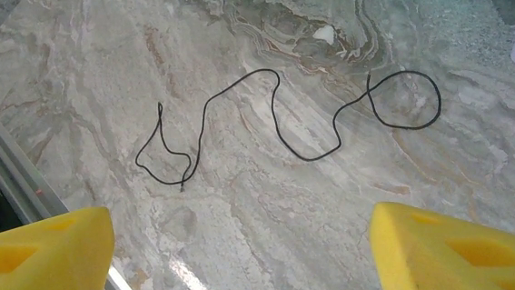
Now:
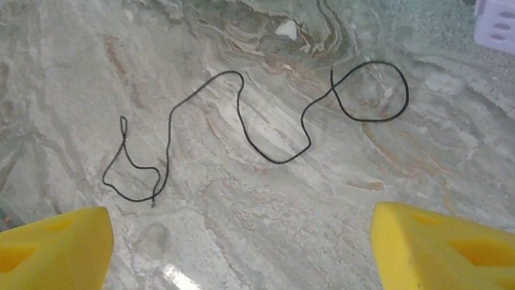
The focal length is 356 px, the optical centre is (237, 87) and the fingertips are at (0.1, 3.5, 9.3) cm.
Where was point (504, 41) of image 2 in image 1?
out of view
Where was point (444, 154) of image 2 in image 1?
[472, 165]
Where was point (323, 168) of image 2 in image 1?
[351, 169]
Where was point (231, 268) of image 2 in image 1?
[253, 255]
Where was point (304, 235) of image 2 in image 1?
[328, 230]
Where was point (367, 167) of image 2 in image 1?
[394, 171]
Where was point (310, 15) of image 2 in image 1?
[348, 22]
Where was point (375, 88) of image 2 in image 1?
[408, 97]
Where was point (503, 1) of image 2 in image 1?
out of view
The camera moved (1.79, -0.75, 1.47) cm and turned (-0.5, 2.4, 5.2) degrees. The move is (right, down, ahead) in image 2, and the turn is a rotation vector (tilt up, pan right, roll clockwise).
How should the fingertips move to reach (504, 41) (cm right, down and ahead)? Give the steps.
Same point in image 1: out of view, so can't triangulate
Depth ≈ 22.4 cm
Right of the camera ≈ 17.0 cm
Down from the camera ≈ -3.0 cm
Offset = (right, down, depth) - fingertips = (17.0, -3.0, 22.4) - (0.1, 3.5, 9.3) = (16.9, -6.5, 13.1) cm
Between the fingers? no
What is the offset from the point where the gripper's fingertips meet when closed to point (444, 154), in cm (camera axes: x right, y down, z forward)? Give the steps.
Same point in image 1: (472, 165)
Lens distortion: small
Corrected for the turn = (472, 165) rotated by (0.5, -2.4, -5.2) degrees = (457, 139)
Parallax in y = 139 - 154 = -15 px
Pixels from centre = 139 - 87 = 52 px
Depth = (focal length × move down - pixels from centre × move ahead) / parallax = (356 × (-0.75) - 52 × 1.47) / (-15) = (-267 - 76.44) / (-15) = -343.44 / (-15) = 22.9 cm
Right of the camera ≈ 13.5 cm
Down from the camera ≈ 4.3 cm
Offset = (right, down, depth) - fingertips = (13.5, 4.3, 22.9) - (0.1, 3.5, 9.3) = (13.4, 0.8, 13.6) cm
Between the fingers? no
